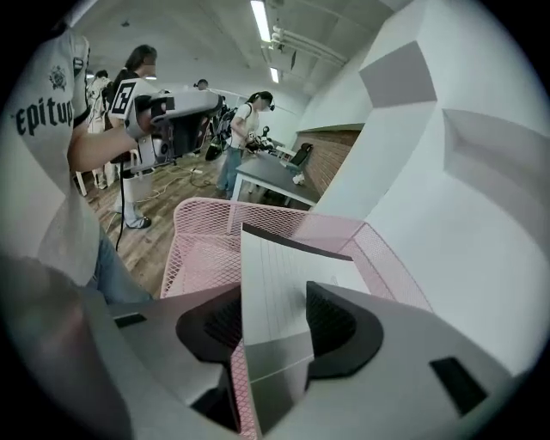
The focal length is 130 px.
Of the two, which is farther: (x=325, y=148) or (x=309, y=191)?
(x=325, y=148)

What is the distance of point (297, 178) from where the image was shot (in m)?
1.237

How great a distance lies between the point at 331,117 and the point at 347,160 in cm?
111.8

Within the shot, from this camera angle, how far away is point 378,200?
0.366 m

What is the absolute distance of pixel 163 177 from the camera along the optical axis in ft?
5.820

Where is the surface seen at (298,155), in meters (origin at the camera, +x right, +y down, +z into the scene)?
(0.447, -1.210, 2.377)

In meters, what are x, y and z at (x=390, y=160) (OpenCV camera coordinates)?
(0.404, -0.203, 0.347)

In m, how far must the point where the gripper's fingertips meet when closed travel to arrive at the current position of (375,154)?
0.615

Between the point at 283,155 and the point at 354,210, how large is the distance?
3.511m

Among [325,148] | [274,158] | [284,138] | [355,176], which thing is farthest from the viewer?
[284,138]

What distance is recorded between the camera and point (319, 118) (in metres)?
1.810

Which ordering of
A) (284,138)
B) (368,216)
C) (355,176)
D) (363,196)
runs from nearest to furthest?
(368,216), (363,196), (355,176), (284,138)

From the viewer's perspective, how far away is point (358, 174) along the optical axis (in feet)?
1.674

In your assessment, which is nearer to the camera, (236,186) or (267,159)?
(236,186)

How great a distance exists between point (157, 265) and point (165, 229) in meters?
0.441

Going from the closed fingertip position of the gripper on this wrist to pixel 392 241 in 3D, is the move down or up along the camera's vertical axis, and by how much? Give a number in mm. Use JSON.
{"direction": "down", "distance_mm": 50}

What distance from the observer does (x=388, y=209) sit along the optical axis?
370mm

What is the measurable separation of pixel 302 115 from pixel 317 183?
4.482 metres

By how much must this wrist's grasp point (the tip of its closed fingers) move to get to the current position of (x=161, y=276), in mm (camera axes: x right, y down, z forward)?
(-1009, 466, 767)

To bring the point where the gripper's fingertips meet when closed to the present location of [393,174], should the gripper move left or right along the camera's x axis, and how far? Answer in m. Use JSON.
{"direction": "right", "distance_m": 0.391}

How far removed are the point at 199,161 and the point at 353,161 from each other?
3.107m

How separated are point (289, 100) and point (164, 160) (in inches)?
224.44

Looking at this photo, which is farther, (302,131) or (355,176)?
(302,131)

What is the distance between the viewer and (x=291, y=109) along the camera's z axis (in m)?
4.058

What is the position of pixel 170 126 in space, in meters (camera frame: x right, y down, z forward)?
(-0.169, -0.147, 0.149)

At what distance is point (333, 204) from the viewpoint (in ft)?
2.161

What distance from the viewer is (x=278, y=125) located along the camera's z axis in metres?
4.399
